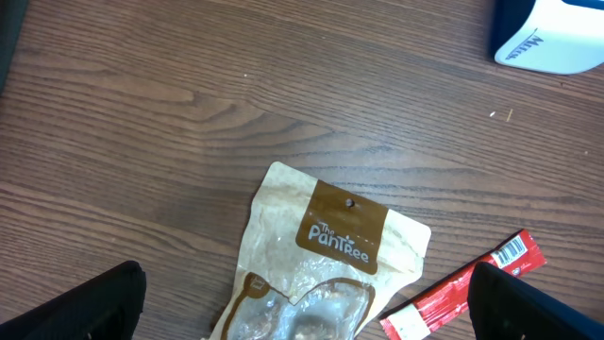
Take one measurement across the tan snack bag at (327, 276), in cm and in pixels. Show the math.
Real size ≈ 13.6 cm
Opposite edges: (240, 249), (391, 296)
Apparent size = sqrt((391 - 240)^2 + (296 - 249)^2) = 158 px
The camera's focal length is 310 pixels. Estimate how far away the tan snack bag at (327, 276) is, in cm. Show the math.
Distance = focal length * real size / apparent size = 310 * 13.6 / 158 = 26.7 cm
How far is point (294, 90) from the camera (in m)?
0.287
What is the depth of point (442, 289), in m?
0.270
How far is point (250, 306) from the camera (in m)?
0.257
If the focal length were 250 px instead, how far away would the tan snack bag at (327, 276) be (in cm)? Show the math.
Distance = focal length * real size / apparent size = 250 * 13.6 / 158 = 21.5 cm
